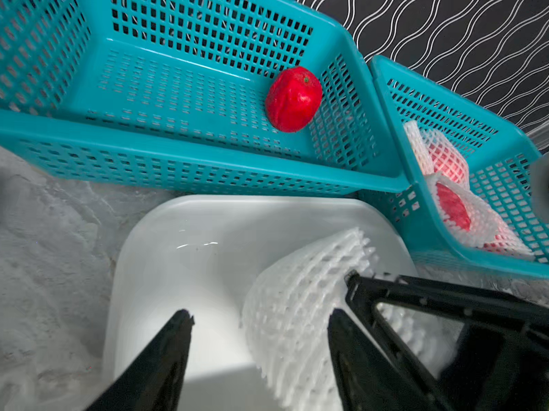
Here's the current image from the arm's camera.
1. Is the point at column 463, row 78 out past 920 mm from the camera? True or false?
False.
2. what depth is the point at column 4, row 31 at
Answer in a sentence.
It's roughly 146 mm from the lens.
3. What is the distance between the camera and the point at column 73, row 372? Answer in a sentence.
Its depth is about 150 mm.
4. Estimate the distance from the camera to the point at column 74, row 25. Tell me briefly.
218 mm from the camera.
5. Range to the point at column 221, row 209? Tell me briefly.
184 mm.
